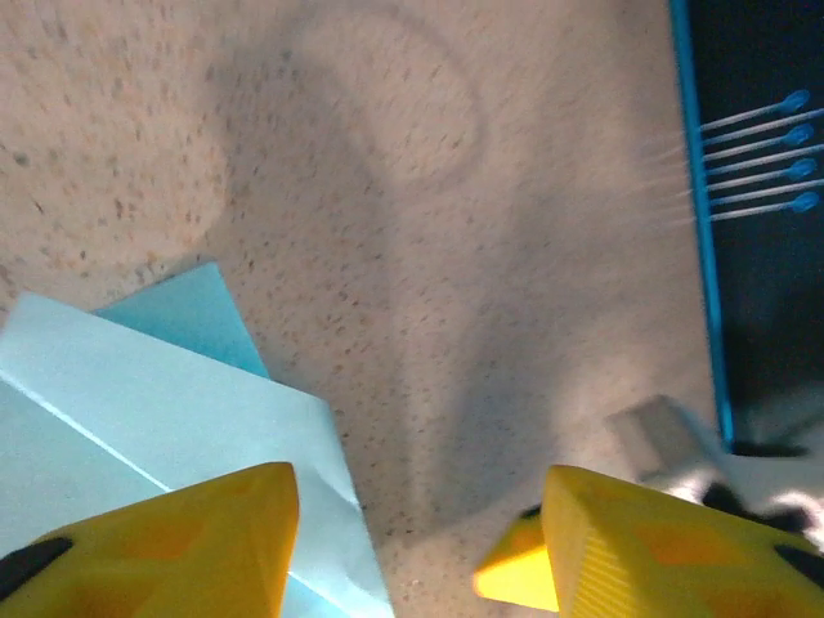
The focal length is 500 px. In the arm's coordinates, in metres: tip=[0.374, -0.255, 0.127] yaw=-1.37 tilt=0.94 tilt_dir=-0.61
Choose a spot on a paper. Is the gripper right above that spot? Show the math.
Paper: at (182, 417)
Spot straight below the gripper: (188, 433)
Error right in the image ≈ -0.002 m
Error up in the image ≈ 0.005 m
Image right, in the arm's axes = (cos(yaw), sin(yaw)) = (cos(-1.37), sin(-1.37)) = (0.199, -0.980)
Image up, in the arm's axes = (-sin(yaw), cos(yaw)) = (0.980, 0.199)
Move = error right × image right + error up × image up = -0.002 × (0.199, -0.980) + 0.005 × (0.980, 0.199) = (0.005, 0.003) m
Target = tip + move = (0.374, -0.255) + (0.005, 0.003) = (0.379, -0.252) m
Distance to move = √(0.005² + 0.003²) = 0.006 m
Lined up (within 0.02 m)? 0.006 < 0.02, so yes
